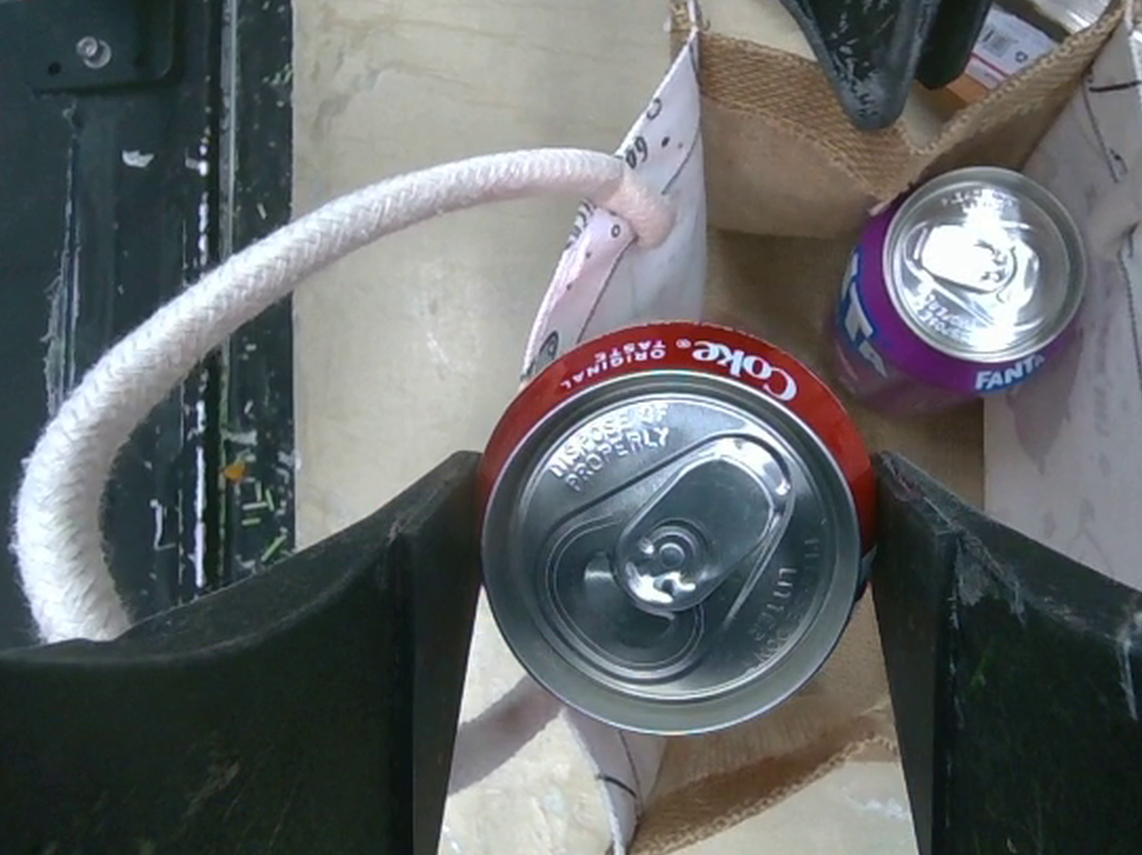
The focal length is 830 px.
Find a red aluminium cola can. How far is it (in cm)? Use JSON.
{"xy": [681, 483], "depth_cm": 11.5}
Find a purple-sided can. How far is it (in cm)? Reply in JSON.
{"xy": [968, 279], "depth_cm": 22.2}
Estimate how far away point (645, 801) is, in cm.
18.0
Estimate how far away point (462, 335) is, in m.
0.351
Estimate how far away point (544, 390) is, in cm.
12.1
